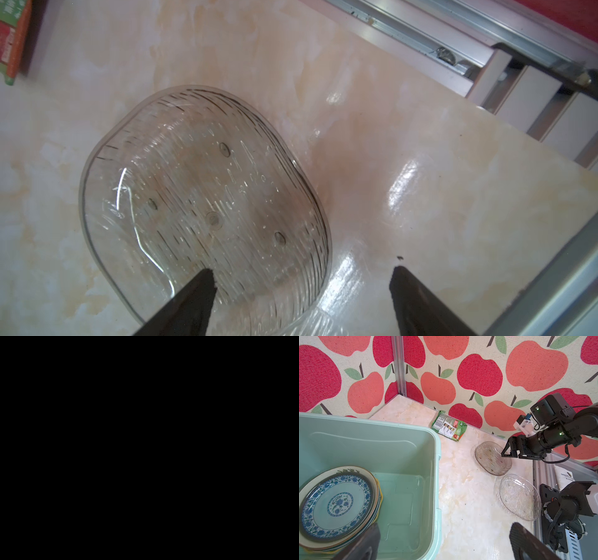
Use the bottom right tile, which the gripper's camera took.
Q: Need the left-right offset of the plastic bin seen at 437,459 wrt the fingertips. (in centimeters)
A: 1.5 centimeters left, more or less.
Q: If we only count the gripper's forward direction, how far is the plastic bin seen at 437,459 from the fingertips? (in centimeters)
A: Something like 17.8 centimeters.
